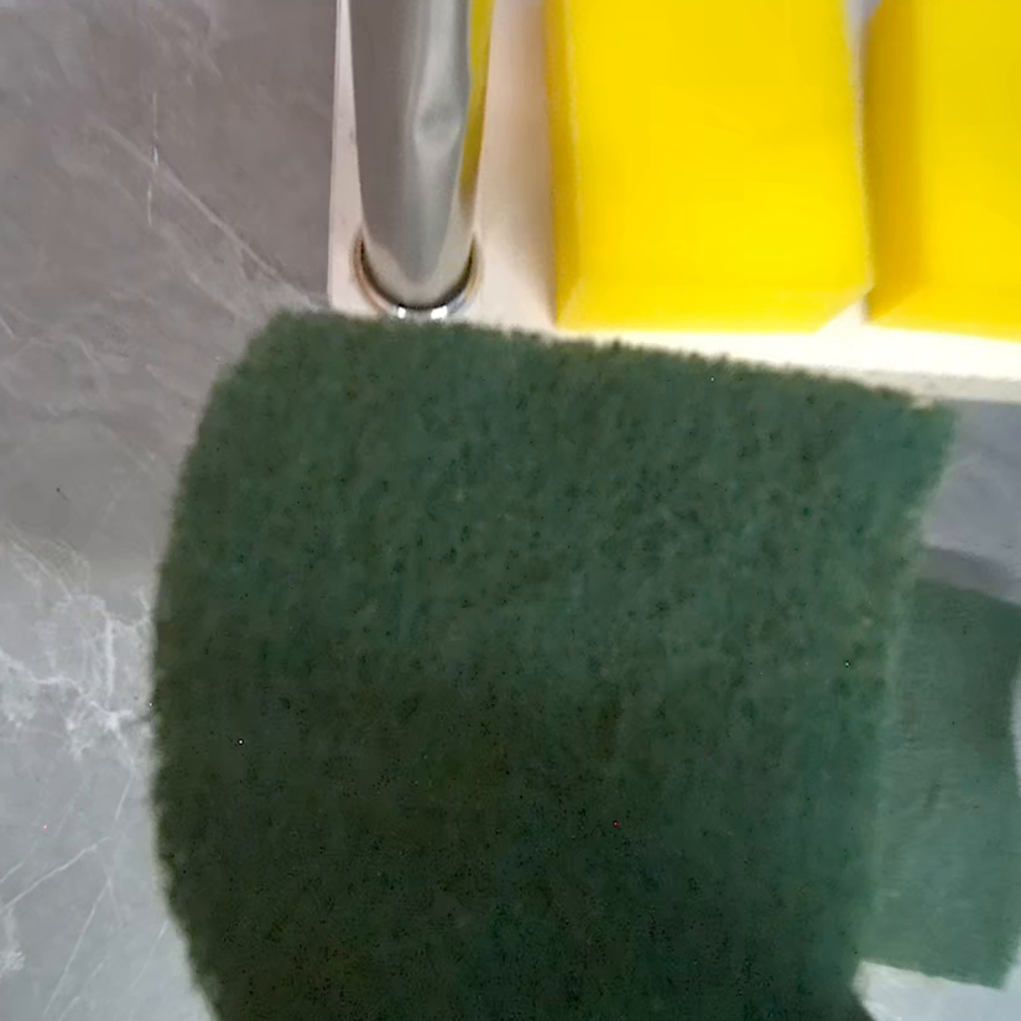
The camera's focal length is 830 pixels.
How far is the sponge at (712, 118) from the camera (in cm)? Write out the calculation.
True size ≈ 7.3 cm
Opposite edges: (550, 125), (858, 113)
Size in the image = √((858 − 550)² + (125 − 113)²) = 308 px
Depth = focal length × true size ÷ size in the image = 830 × 7.3 ÷ 308 = 19.7 cm
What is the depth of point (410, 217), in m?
0.161
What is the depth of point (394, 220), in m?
0.164
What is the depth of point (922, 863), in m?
0.252
